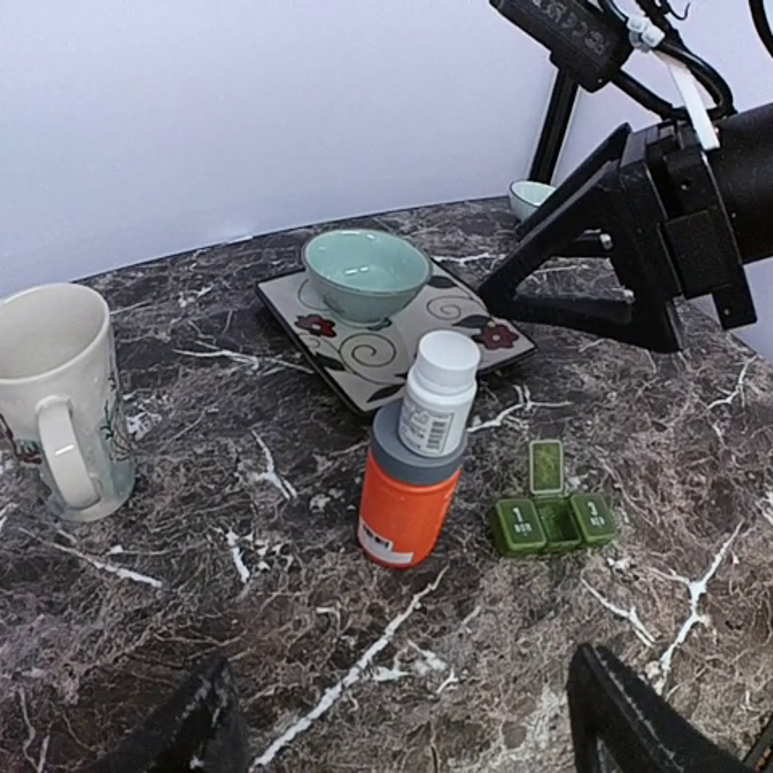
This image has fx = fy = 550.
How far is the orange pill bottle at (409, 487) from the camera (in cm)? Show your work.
True span ≈ 4.9 cm
Edge pixels: (364, 479), (451, 496)
Apparent span = sqrt((451 - 364)^2 + (496 - 479)^2) = 89 px
Depth = focal length * true span / apparent span = 550 * 4.9 / 89 = 30.3 cm
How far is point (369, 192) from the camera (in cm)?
74.4
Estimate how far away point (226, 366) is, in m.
0.465
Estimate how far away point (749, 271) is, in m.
0.669
